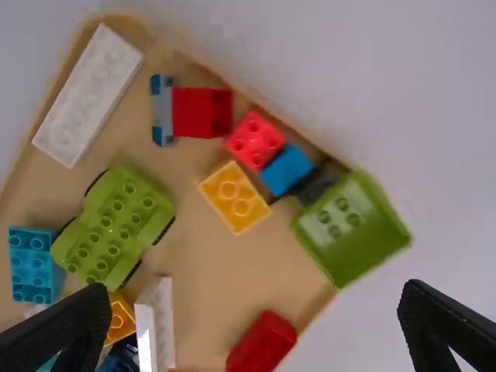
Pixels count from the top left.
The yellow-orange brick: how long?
about 2.0 in
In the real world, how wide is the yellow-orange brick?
about 1.3 in
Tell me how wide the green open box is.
about 2.6 in
